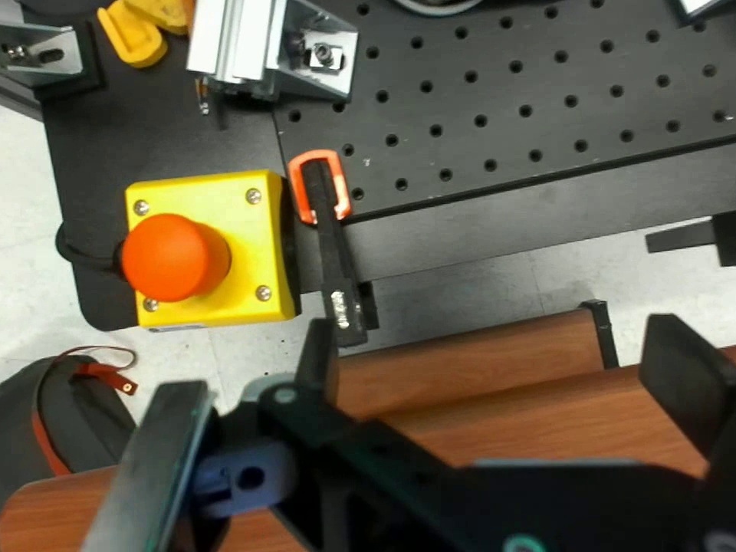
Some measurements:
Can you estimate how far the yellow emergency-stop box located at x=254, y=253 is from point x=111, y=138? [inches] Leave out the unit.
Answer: 5.1
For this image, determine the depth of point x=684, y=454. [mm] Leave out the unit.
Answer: 267
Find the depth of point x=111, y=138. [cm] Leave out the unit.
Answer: 33.4
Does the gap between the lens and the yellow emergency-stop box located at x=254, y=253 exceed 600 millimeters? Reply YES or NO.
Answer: NO
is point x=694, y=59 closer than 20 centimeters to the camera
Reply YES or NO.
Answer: NO
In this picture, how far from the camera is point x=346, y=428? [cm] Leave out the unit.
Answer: 9.8
